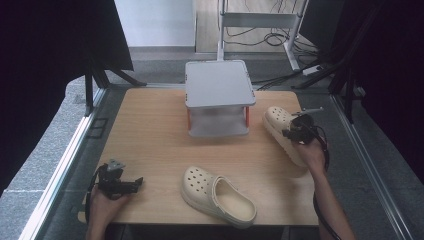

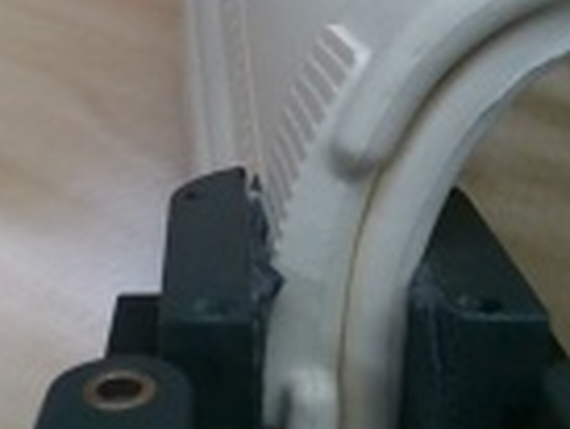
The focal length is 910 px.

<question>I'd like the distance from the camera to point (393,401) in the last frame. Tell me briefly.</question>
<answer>Around 3.5 in.</answer>
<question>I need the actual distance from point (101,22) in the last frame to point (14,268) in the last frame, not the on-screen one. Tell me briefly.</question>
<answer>They're about 2.6 in apart.</answer>
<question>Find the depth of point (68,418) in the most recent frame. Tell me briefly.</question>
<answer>Depth: 2.7 in.</answer>
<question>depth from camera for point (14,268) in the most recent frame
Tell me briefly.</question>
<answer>Around 7.9 in.</answer>
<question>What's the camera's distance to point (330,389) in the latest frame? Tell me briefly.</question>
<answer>I'd estimate 3.4 in.</answer>
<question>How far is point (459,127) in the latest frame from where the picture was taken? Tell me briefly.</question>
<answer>It's about 3.4 in away.</answer>
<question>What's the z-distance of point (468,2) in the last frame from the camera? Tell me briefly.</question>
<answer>Its depth is about 3.2 in.</answer>
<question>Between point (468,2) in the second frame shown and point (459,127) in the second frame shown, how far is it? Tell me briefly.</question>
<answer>It comes to 0.5 in.</answer>
